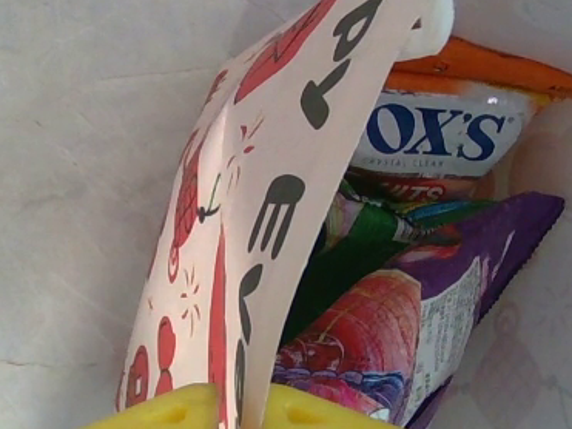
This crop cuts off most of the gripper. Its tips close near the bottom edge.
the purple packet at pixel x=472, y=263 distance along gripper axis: 0.106 m
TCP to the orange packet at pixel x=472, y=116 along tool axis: 0.156 m
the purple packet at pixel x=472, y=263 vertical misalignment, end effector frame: 0.042 m down
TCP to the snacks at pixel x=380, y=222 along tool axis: 0.134 m
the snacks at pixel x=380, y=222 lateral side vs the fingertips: right
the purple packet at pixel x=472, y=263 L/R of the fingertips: right
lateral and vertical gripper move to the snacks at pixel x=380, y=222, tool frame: 0.056 m right / 0.041 m down
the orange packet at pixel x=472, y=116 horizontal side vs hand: right
